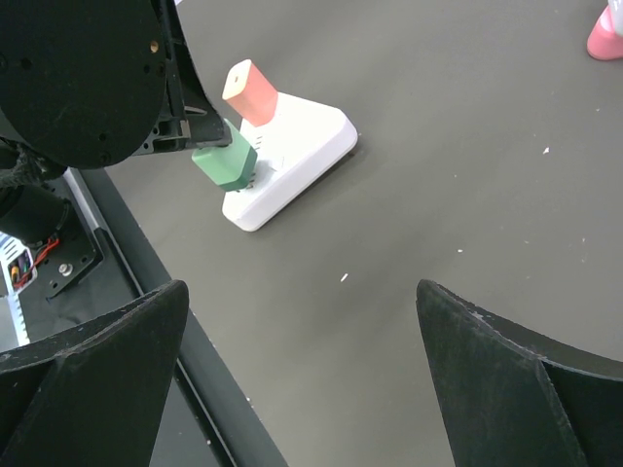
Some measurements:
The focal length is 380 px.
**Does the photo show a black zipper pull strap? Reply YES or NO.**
NO.

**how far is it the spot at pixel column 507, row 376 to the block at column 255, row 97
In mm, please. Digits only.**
316

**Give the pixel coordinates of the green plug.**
column 227, row 164

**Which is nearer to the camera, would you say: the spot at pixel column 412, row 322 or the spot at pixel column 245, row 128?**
spot at pixel column 412, row 322

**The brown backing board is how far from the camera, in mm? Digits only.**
Brown backing board not found.

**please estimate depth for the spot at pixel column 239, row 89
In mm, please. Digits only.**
332

